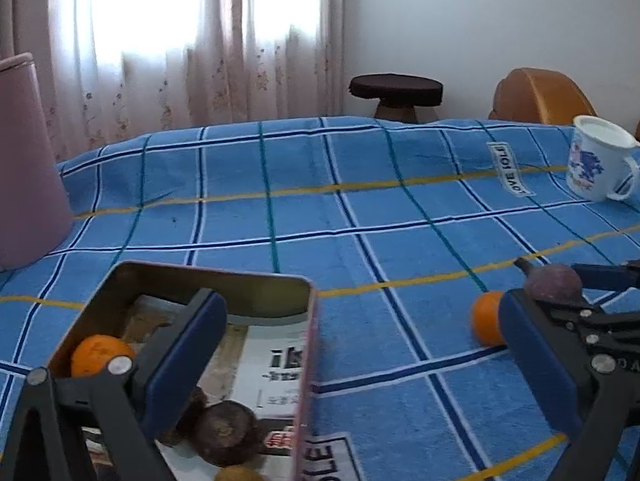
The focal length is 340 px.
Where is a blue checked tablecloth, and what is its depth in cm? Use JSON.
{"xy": [370, 194], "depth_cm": 38.5}
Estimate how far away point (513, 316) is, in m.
0.098
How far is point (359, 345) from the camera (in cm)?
20.9
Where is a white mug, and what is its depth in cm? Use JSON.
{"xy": [597, 163], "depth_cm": 37.0}
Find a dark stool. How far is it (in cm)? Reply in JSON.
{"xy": [396, 93], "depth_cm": 199.8}
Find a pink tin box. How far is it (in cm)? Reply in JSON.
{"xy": [306, 350], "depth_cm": 15.3}
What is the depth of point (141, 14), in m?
0.864
